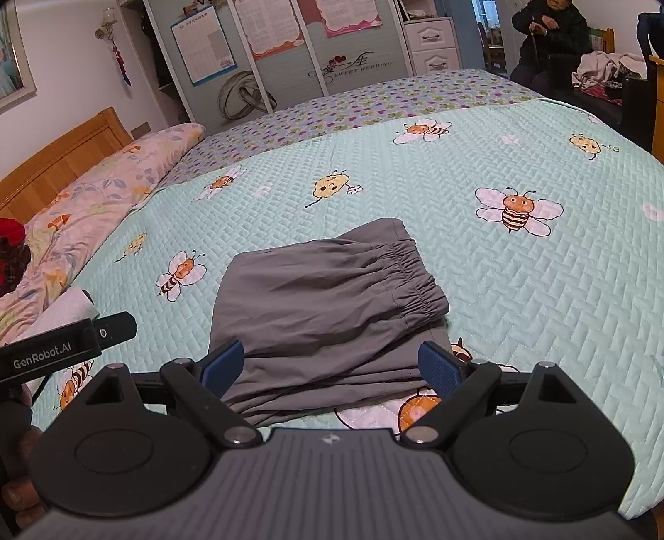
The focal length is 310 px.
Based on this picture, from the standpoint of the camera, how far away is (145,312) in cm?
49.6

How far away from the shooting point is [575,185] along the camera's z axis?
0.393m

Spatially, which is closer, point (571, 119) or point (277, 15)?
point (571, 119)

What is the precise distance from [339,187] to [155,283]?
1.379 feet

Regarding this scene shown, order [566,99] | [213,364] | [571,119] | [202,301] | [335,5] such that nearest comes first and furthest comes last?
1. [213,364]
2. [202,301]
3. [571,119]
4. [566,99]
5. [335,5]

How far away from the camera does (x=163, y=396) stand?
79 mm

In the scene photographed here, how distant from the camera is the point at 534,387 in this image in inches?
2.65

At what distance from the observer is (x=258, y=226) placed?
0.586 m

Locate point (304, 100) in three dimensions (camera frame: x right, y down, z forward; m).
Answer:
(-0.220, -1.370, 2.245)

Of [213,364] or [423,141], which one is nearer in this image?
[213,364]

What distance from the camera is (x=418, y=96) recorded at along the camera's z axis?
3.377 ft

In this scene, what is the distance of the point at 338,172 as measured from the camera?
0.662 meters

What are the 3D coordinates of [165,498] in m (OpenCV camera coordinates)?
(-0.027, 0.037, 0.035)

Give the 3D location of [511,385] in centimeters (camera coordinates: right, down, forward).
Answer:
(5.5, 3.5, 7.8)

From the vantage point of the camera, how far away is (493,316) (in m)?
0.293

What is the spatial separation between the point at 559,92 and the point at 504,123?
1109 millimetres

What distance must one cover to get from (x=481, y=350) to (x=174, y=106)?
309.7 cm

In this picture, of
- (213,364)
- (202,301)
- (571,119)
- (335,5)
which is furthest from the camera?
(335,5)

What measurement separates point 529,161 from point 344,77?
207.7 cm

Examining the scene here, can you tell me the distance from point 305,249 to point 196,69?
2513 millimetres

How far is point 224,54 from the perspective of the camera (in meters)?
1.929

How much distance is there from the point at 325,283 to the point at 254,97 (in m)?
2.415

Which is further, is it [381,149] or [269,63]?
[269,63]
